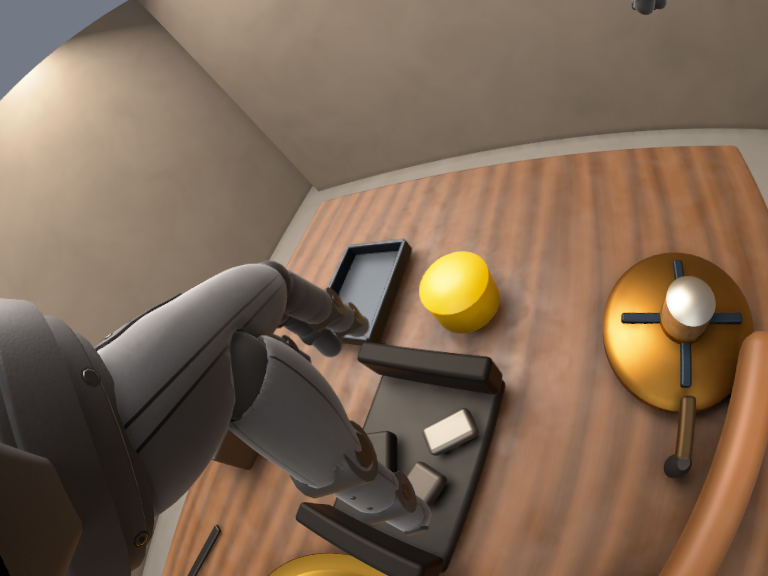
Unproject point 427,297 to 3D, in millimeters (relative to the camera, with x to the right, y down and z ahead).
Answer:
(51, 11, 395)

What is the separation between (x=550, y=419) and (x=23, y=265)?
2.352 meters

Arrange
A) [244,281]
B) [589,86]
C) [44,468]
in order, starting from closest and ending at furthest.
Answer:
[44,468] < [244,281] < [589,86]

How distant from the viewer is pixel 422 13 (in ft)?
4.060

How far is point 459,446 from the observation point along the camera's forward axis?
1.038 ft

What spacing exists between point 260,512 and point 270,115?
242.0cm

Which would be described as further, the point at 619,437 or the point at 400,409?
the point at 400,409

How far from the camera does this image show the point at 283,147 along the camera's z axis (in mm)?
2403

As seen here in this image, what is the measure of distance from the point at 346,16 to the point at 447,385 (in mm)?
1821

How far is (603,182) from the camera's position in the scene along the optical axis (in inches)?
15.98

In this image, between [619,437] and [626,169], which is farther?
[626,169]

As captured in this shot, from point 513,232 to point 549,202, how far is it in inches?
2.94

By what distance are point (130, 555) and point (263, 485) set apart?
495 mm

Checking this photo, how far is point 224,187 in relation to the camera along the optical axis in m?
2.227

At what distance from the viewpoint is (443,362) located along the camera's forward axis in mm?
321

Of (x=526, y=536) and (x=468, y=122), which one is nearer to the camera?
(x=526, y=536)

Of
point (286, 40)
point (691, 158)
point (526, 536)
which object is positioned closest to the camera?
point (526, 536)

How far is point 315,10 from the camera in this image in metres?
1.341

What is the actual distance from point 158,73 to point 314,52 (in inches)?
47.64

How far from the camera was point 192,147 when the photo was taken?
6.532ft

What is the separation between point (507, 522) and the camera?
10.20 inches

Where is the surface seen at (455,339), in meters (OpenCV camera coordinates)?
(0.089, 0.064, 0.412)

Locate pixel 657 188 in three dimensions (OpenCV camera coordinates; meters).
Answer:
(0.378, -0.138, 0.348)
